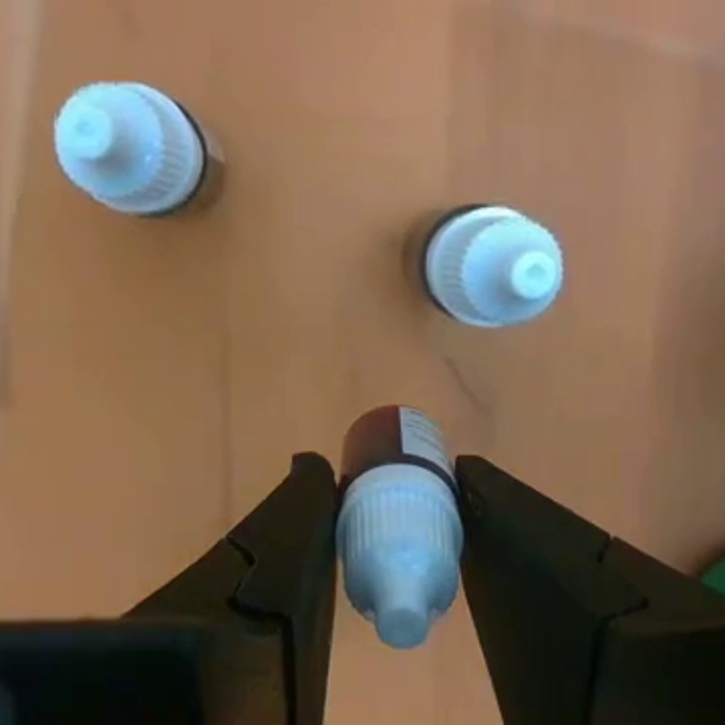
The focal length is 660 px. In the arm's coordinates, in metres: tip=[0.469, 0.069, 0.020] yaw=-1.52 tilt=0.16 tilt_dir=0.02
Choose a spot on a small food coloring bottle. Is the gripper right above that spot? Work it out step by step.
Small food coloring bottle: at (395, 528)
Spot straight below the gripper: (395, 476)
Gap right in the picture ≈ -0.002 m
Gap up in the picture ≈ 0.001 m
Picture right, in the arm's axes = (cos(yaw), sin(yaw)) = (cos(-1.52), sin(-1.52)) = (0.051, -0.999)
Picture up, in the arm's axes = (-sin(yaw), cos(yaw)) = (0.999, 0.051)
Move = gap right × picture right + gap up × picture up = -0.002 × (0.051, -0.999) + 0.001 × (0.999, 0.051) = (0.001, 0.002) m
New position = tip + move = (0.469, 0.069) + (0.001, 0.002) = (0.470, 0.071) m
Length of the move = √(0.001² + 0.002²) = 0.002 m
Lined up (within 0.02 m)? 0.002 < 0.02, so yes
